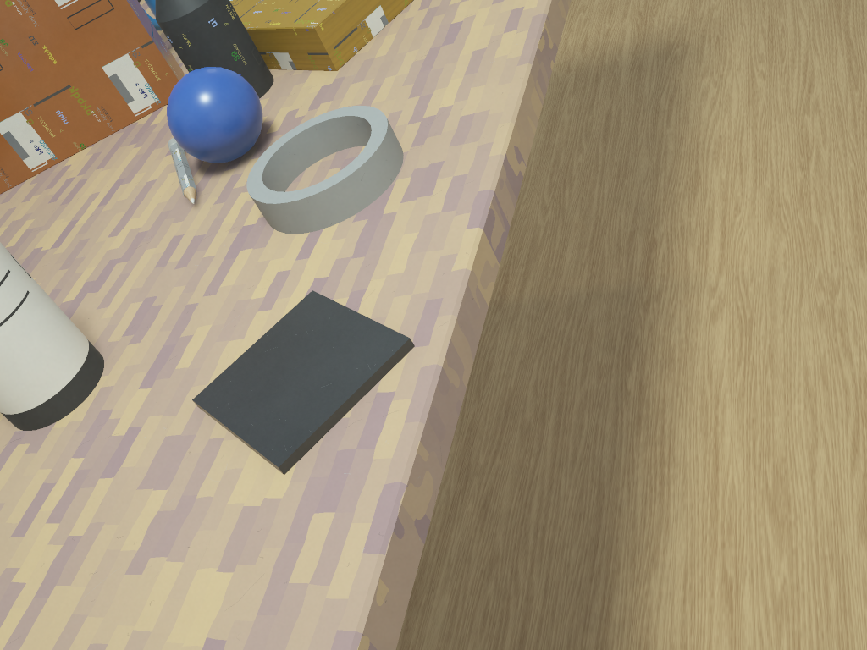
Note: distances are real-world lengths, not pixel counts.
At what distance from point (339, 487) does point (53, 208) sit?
467mm

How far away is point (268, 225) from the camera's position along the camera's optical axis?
0.586 metres

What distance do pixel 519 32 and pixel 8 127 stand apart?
1.461 ft

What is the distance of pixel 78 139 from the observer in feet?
2.648

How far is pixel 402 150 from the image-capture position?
0.587 metres

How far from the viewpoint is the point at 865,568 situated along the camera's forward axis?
3.936ft

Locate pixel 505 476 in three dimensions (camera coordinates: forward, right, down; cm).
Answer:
(154.3, 11.9, 25.3)

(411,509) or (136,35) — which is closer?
(411,509)

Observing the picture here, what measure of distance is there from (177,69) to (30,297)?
0.389 meters

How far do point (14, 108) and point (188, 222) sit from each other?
0.852ft

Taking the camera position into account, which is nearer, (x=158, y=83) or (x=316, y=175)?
(x=316, y=175)

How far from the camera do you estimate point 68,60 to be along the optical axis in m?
0.769

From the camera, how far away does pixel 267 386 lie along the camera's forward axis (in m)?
0.459

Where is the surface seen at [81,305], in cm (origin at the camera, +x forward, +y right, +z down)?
(60.9, -23.1, -1.3)

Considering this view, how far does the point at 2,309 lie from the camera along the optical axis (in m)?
0.483

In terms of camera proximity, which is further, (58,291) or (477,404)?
(477,404)

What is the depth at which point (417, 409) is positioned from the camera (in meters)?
0.413
